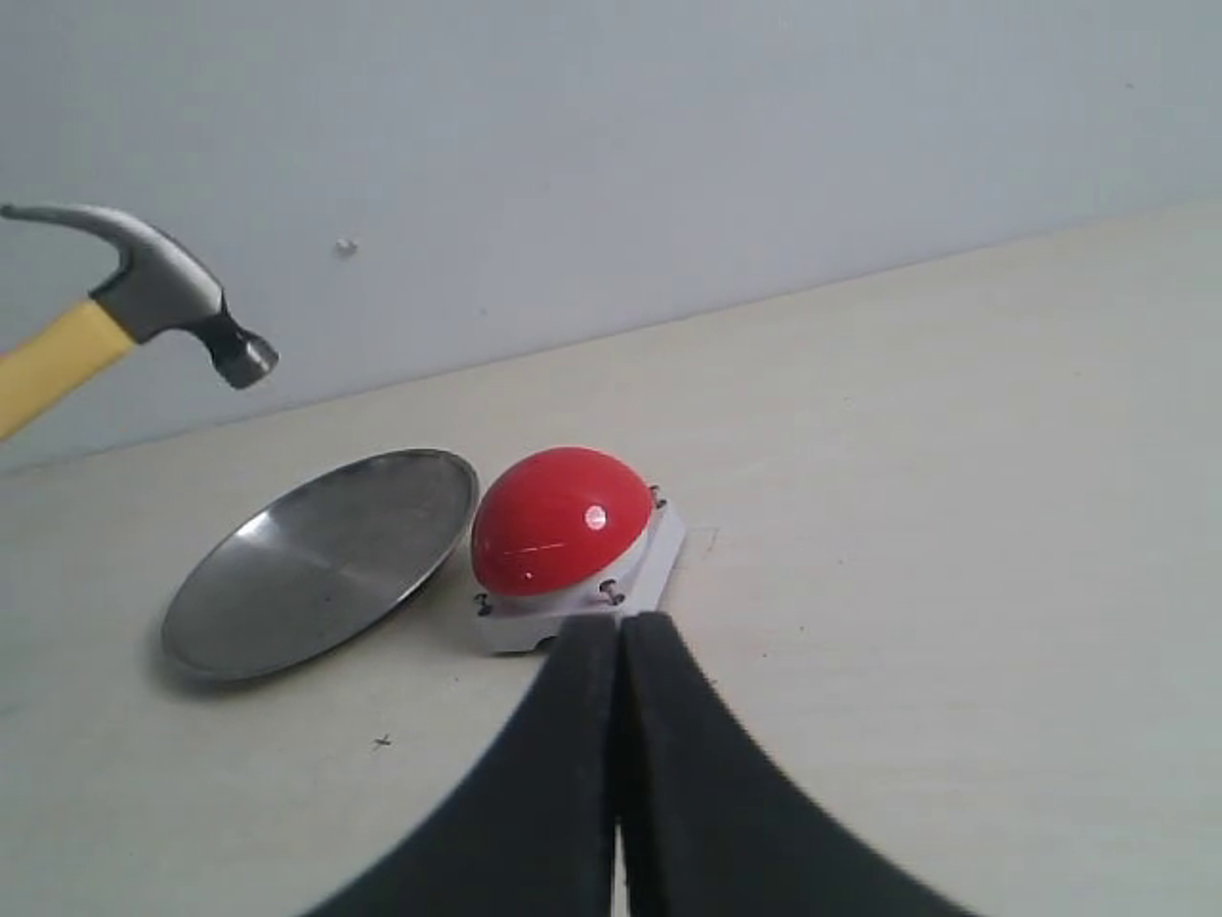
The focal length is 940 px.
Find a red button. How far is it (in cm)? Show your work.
Position in the image: (569, 507)
Endpoints: (472, 560), (638, 477)
Size in the image = √((638 - 472)² + (560 - 477)²) = 186 px
True size ≈ 8.8 cm
Depth = focal length × true size / size in the image = 940 × 8.8 / 186 = 44.5 cm
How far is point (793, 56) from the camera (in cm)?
59.9
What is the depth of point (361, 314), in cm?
79.0
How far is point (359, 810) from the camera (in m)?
0.405
